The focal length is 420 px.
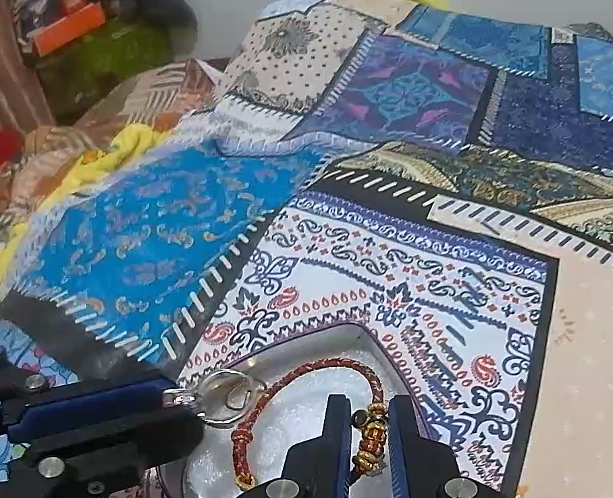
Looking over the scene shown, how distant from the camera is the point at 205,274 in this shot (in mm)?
237

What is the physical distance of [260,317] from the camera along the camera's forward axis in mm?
211

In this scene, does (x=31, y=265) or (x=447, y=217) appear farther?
(x=31, y=265)

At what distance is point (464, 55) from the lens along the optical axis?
1.881 feet

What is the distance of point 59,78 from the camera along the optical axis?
1.391 m

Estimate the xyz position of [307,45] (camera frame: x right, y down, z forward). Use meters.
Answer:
(-0.006, -0.299, 0.562)

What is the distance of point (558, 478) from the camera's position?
0.130 meters

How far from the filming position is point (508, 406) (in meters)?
0.159

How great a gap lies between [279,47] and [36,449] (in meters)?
0.583

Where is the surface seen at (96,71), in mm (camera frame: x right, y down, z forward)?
(-799, -680, 1327)

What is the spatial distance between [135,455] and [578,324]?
8.29 inches

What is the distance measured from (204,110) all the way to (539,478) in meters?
0.588

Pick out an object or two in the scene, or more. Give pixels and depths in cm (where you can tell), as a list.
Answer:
- gold beads (372, 441): 11.6 cm
- heart-shaped jewelry box (355, 336): 16.3 cm
- red braided bracelet (294, 394)

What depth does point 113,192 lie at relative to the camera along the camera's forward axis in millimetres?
330

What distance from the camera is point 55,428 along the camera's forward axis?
0.097 m

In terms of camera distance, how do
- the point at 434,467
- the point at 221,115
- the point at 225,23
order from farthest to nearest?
1. the point at 225,23
2. the point at 221,115
3. the point at 434,467

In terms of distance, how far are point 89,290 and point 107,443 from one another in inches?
6.99

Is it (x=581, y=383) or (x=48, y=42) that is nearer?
(x=581, y=383)
